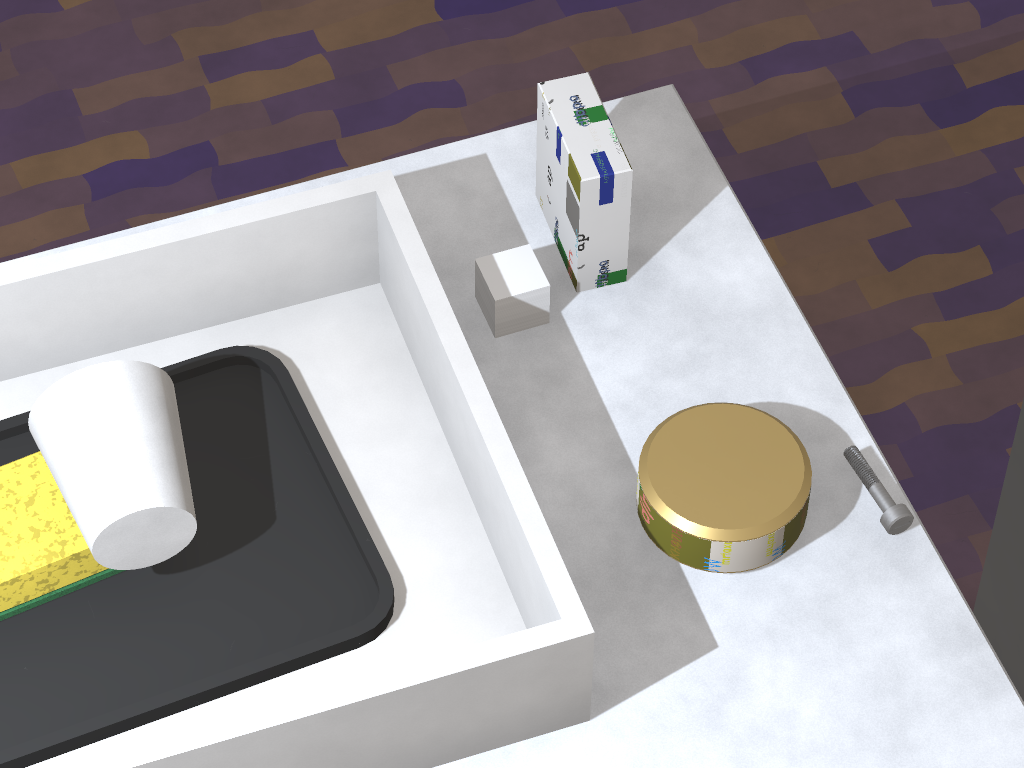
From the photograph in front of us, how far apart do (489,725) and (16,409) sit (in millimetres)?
314

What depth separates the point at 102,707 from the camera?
1.343 meters

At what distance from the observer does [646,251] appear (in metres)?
1.530

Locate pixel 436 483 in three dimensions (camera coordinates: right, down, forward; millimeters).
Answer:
(-38, 50, 1429)

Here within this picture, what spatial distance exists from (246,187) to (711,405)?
1.178m

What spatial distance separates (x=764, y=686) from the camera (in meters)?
1.359

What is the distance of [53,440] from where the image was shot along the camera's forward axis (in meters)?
1.340

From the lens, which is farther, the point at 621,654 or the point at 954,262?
the point at 954,262

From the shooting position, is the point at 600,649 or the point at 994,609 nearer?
the point at 600,649

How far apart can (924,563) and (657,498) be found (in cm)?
13.7

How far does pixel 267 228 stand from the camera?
1448 mm

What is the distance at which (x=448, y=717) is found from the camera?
1.301 meters

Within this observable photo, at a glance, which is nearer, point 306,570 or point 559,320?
point 306,570

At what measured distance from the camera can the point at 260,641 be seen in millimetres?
1366

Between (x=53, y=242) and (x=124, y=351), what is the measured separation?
3.401 ft

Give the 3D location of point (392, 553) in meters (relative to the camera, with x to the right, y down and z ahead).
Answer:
(-0.059, 0.083, 1.402)

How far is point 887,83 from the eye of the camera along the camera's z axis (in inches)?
103.14
